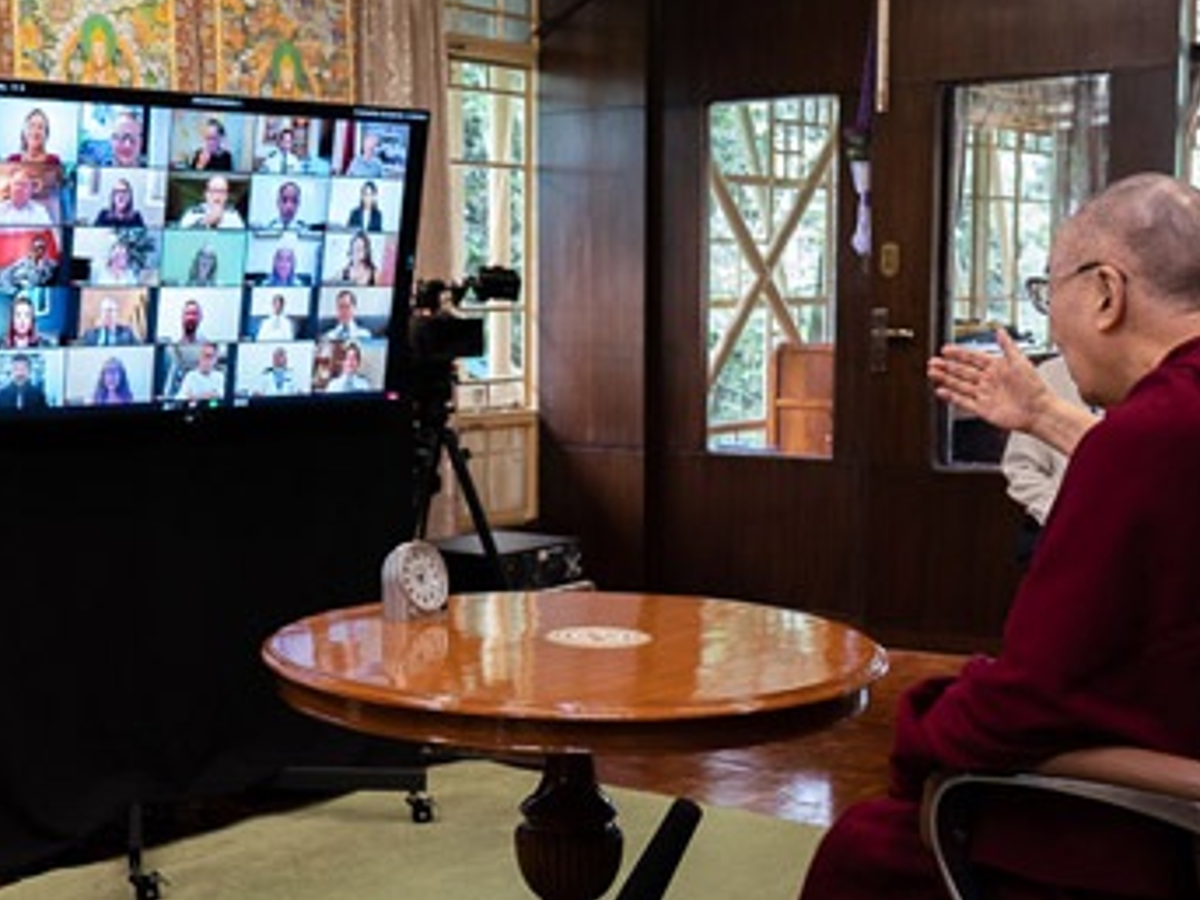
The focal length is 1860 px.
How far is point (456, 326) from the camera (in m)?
4.602
